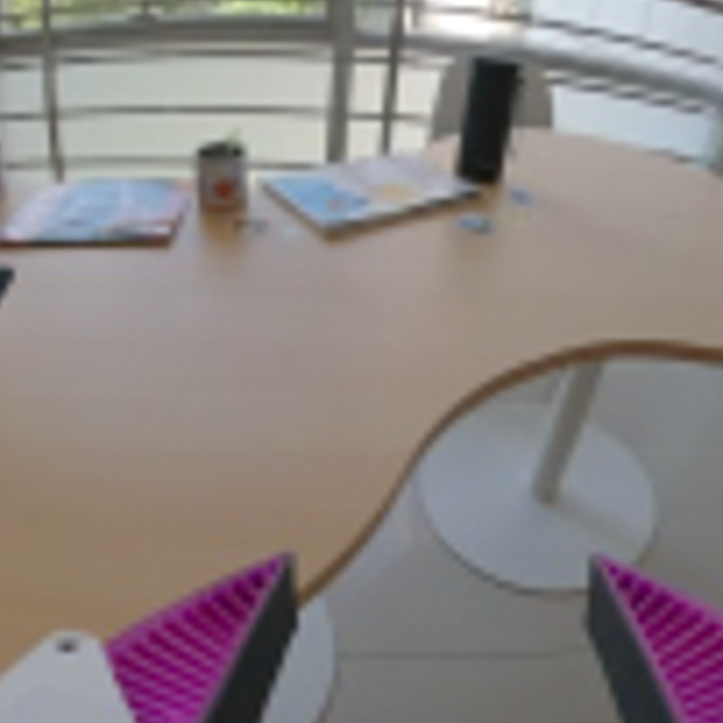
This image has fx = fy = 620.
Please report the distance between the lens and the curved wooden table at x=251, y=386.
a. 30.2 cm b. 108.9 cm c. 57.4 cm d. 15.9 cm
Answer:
c
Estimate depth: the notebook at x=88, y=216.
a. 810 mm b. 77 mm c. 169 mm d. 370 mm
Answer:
a
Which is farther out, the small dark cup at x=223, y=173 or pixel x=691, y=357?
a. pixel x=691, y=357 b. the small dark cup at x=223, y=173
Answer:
b
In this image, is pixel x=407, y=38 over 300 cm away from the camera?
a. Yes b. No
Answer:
b
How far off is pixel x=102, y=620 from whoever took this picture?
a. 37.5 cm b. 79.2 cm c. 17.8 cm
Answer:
a
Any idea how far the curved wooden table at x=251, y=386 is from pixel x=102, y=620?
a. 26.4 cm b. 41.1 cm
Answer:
a
